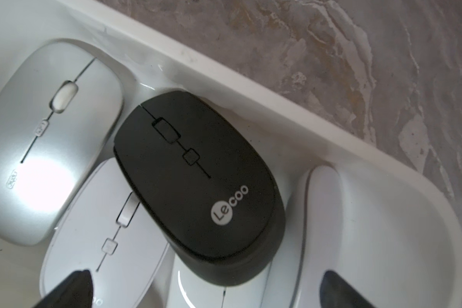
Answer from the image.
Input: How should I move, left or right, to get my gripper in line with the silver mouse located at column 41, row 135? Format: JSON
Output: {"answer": "left"}
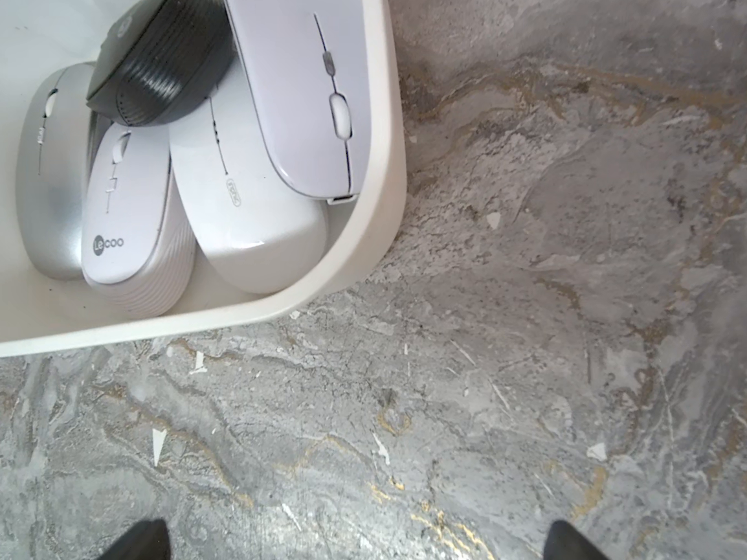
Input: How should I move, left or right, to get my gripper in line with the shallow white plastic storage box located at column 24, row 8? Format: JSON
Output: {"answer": "left"}
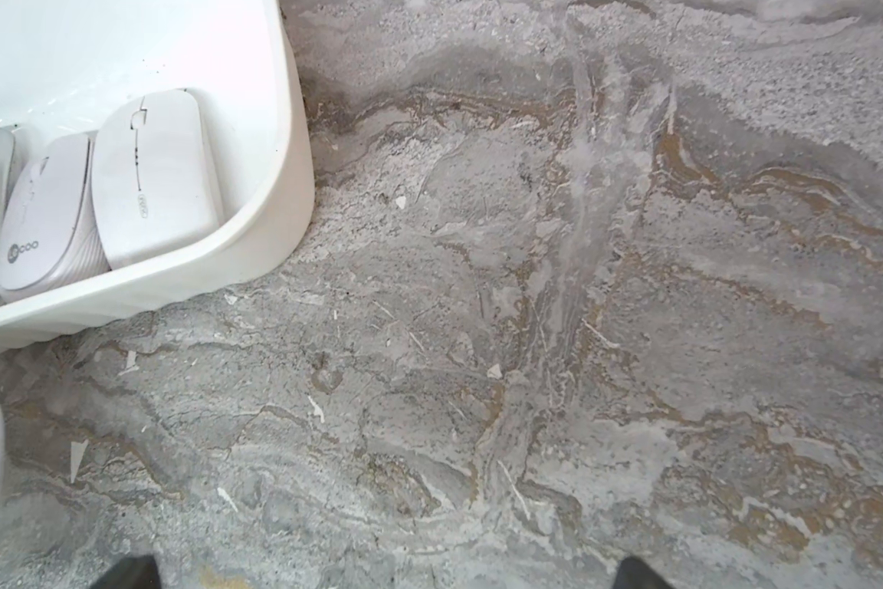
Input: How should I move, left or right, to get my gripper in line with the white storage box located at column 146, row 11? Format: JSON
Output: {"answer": "left"}
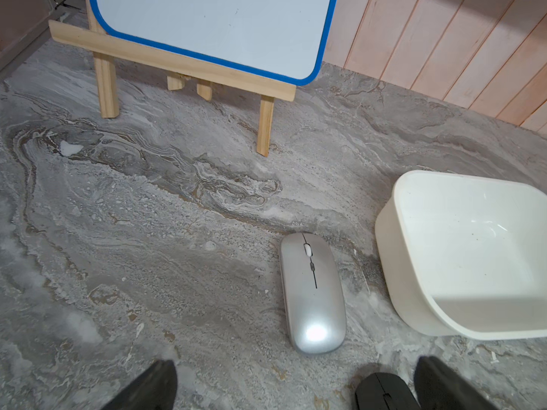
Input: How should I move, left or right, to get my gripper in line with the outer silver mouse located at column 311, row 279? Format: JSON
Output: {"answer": "right"}
